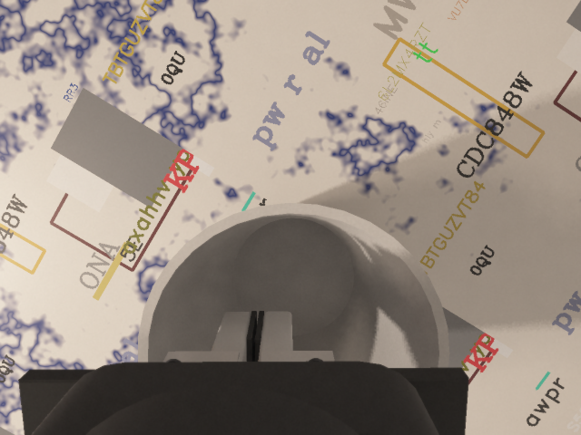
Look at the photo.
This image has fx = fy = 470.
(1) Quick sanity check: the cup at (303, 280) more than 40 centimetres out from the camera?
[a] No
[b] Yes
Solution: a
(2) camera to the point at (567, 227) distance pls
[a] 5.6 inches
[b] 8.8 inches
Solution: b
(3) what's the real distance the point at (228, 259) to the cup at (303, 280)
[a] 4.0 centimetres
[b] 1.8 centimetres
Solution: a
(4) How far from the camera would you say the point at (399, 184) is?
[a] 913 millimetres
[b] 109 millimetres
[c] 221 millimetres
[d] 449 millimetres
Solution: c
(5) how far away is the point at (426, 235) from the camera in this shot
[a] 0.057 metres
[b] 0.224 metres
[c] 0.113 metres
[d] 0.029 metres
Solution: b
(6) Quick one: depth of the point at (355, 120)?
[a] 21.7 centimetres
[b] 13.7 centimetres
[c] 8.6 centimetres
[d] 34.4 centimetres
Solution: a
